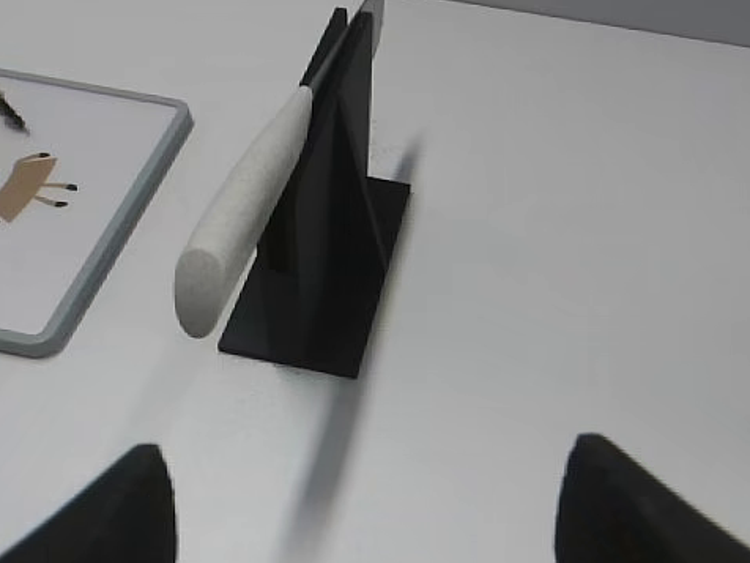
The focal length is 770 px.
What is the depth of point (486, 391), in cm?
41.1
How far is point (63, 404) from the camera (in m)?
0.395
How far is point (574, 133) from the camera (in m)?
0.548
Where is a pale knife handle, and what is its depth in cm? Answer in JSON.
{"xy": [221, 245], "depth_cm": 26.6}
